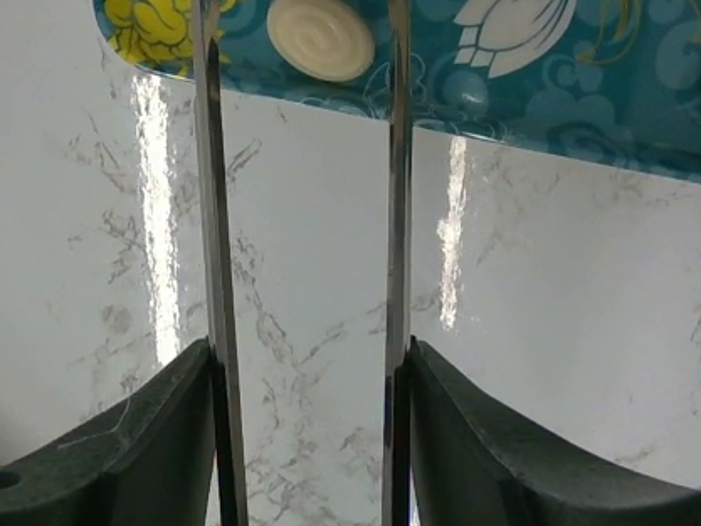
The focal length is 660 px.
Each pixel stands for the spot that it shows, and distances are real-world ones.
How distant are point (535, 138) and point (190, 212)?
0.426 ft

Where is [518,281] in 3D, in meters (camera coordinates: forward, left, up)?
(0.256, -0.064, -0.007)

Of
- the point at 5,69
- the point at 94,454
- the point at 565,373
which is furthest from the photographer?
the point at 565,373

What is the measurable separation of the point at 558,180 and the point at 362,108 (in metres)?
0.077

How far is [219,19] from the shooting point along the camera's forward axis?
0.739 feet

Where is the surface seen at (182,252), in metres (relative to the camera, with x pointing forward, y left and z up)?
(0.260, 0.067, 0.004)

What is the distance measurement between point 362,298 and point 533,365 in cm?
7.4

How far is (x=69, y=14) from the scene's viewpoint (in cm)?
23.2

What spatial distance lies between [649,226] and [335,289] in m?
0.119

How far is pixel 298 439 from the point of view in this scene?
286 mm

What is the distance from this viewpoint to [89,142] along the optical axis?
24.7cm

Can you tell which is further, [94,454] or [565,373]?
[565,373]

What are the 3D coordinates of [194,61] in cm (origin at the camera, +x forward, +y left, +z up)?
(22.5, 5.4, 7.0)

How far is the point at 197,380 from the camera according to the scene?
0.394 feet

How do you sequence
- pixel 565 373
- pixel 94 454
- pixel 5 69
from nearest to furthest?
pixel 94 454 < pixel 5 69 < pixel 565 373

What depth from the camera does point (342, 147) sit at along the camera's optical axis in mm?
242

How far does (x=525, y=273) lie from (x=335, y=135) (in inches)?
3.50

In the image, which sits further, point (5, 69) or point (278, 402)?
point (278, 402)

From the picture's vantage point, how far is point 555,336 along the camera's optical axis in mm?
262

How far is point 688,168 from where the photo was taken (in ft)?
0.731

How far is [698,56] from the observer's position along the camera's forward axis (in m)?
0.221

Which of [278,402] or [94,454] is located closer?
[94,454]

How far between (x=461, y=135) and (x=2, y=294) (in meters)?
0.200
